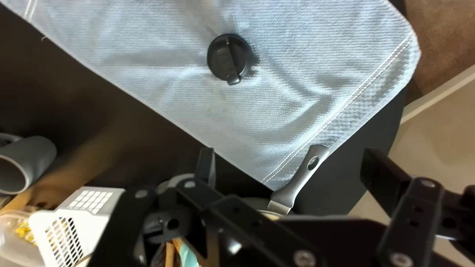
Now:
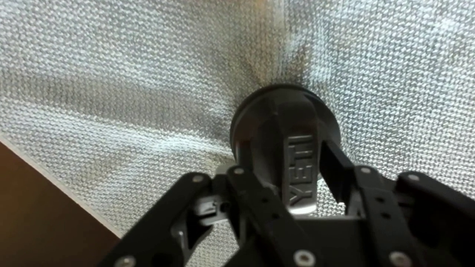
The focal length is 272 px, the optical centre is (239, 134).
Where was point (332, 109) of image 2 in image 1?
[253, 41]
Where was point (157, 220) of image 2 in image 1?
on the gripper
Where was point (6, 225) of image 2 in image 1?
[125, 127]
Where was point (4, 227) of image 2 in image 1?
[125, 128]
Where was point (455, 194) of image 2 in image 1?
on the gripper
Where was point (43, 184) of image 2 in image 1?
[137, 104]
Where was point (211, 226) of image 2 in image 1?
on the gripper
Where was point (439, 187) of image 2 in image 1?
on the gripper
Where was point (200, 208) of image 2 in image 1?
on the gripper
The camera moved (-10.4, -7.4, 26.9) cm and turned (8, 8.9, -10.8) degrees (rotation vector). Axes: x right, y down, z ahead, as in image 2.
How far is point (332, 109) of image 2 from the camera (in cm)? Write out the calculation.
Same point in image 1: (253, 41)
Lens distortion: small
With the camera's turn undone = (253, 41) rotated by (-8, -8.9, 10.8) degrees = (224, 82)
Disparity in x = 224 − 332 = -108 px
Pixels from centre = 224 − 239 = -15 px
Depth = (focal length × move right − pixels from centre × move ahead) ÷ disparity = (272 × (-10.4) − (-15) × 26.9) ÷ (-108) = (-2828.8 − (-403.5)) ÷ (-108) = -2425.3 ÷ (-108) = 22.5 cm
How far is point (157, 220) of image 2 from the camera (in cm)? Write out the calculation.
Same point in image 1: it moves with the camera, so can't triangulate
Estimated depth ≈ 9.4 cm
